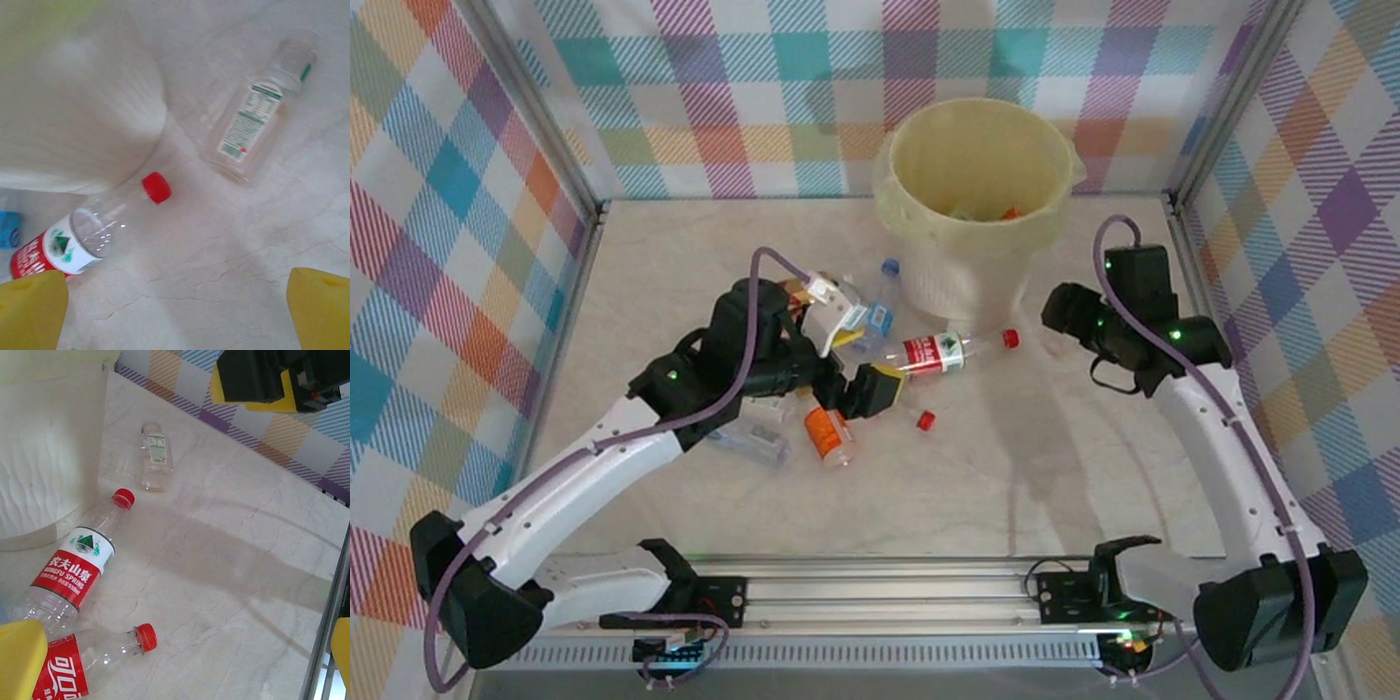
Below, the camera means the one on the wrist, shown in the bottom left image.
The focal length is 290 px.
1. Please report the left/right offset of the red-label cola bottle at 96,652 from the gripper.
Around 9.9 centimeters to the left.
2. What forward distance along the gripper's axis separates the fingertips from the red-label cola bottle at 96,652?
The red-label cola bottle at 96,652 is 15.0 centimeters ahead.
